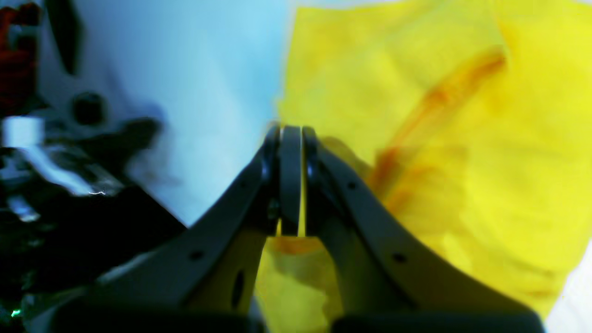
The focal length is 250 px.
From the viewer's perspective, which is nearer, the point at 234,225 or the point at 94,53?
the point at 234,225

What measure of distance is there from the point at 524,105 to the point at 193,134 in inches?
12.48

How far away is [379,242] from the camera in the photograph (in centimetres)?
6.1

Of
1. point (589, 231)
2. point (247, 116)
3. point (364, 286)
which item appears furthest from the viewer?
point (247, 116)

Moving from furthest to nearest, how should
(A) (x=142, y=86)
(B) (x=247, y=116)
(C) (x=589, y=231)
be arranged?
(A) (x=142, y=86) > (B) (x=247, y=116) > (C) (x=589, y=231)

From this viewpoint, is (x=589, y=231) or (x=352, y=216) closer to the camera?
(x=352, y=216)

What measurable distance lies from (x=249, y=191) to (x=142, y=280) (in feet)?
0.121

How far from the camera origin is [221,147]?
29.5 centimetres

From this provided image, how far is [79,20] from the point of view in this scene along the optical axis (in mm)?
491

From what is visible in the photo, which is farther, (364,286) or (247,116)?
(247,116)

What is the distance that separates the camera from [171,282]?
0.166 feet

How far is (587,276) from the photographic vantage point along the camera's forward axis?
133 mm

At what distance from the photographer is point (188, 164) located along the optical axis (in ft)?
1.109

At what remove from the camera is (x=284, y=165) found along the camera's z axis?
0.092 metres

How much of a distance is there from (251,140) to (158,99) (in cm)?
19.6

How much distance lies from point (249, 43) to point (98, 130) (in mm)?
409

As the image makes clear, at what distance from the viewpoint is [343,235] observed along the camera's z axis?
2.98 inches

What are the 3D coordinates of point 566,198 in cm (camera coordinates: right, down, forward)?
(13.2, 1.5, 12.2)

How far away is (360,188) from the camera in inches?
3.18

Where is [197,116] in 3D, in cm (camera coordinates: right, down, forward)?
(-12.3, -6.2, 31.5)

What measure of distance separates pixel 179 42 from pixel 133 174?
9.87 inches

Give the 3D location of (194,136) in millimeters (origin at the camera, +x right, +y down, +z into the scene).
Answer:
(-130, -39, 324)

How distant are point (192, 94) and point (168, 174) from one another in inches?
5.16
